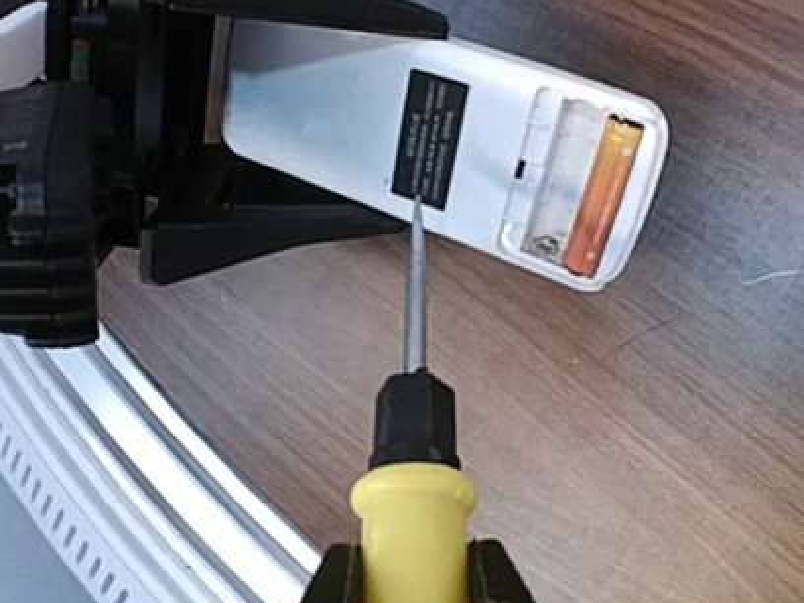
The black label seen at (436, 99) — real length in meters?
Around 0.03 m long.
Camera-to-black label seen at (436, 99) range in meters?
I'd estimate 0.17 m.
